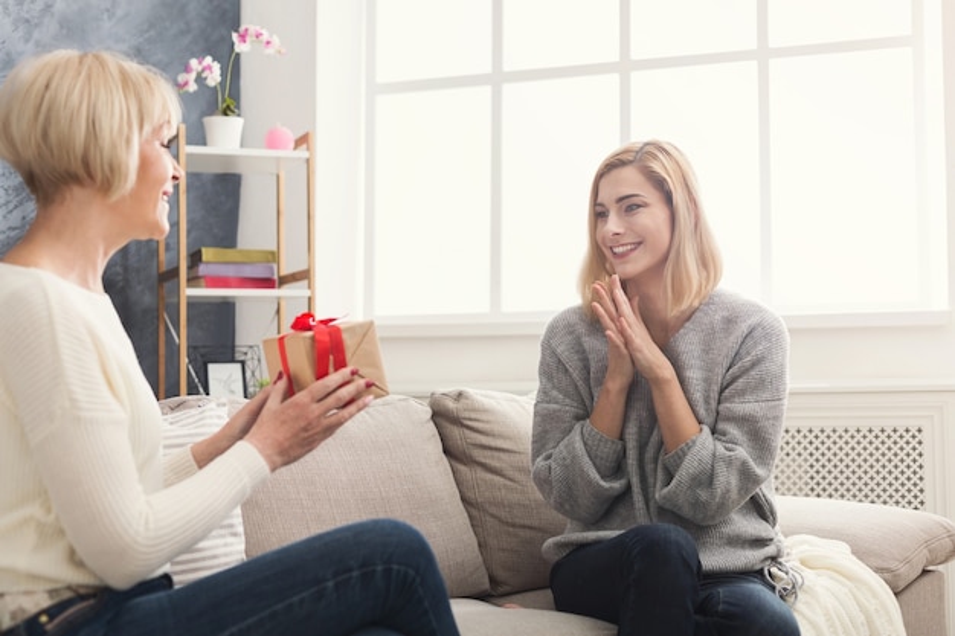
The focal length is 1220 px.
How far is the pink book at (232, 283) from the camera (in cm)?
403.5
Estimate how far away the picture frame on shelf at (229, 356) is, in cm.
437.1
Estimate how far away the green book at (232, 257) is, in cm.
403.9
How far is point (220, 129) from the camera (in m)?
4.121
